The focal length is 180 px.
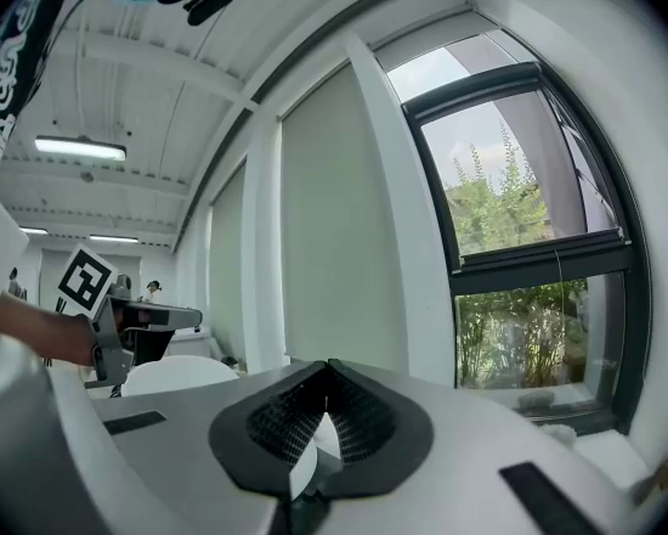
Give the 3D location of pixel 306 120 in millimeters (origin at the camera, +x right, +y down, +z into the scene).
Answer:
(-189, -1079, 1131)

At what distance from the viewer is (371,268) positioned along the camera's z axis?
0.763m

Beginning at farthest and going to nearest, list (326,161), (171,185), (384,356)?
1. (171,185)
2. (326,161)
3. (384,356)

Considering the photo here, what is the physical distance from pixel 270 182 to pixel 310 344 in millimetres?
1125

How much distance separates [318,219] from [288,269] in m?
0.372

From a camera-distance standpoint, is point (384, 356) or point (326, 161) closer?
point (384, 356)

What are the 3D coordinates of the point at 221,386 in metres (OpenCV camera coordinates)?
(-0.050, 0.054, 0.065)

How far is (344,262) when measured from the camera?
0.853 meters

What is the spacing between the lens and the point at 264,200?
1.167 m

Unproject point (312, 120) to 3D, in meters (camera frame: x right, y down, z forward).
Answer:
(-0.139, -1.034, 1.088)

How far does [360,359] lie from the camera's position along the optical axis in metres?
0.765

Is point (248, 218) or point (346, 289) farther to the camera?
point (248, 218)

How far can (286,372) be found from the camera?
3.42 inches

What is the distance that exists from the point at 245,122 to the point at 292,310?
7.044ft

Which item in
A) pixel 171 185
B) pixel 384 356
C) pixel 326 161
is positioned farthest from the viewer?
pixel 171 185

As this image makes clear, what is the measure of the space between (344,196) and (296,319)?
0.733 metres

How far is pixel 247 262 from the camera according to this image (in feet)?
3.676

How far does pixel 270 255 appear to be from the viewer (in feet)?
3.743

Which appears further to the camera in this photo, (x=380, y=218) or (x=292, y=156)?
(x=292, y=156)

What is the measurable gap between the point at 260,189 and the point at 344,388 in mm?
1336

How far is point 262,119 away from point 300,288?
1484 millimetres

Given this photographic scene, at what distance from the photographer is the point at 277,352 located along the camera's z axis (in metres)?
1.061

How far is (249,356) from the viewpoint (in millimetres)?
1051
